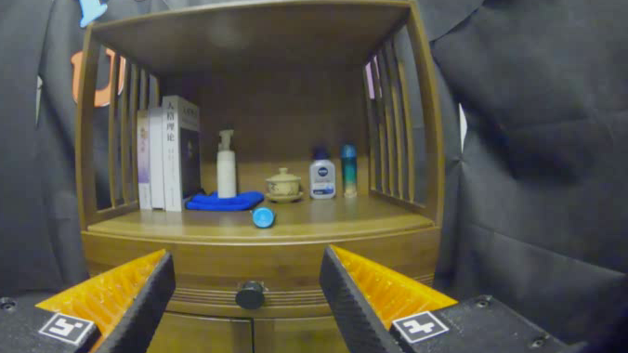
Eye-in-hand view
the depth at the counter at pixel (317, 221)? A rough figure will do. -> It's about 501 mm away.
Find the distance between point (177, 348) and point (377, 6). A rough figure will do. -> Somewhere around 744 mm.
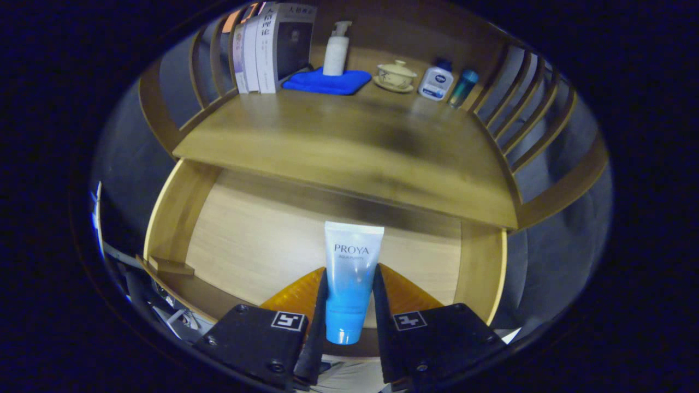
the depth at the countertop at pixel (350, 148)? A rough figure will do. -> It's about 188 mm away.
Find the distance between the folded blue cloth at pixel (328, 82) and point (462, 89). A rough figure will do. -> Somewhere around 300 mm.
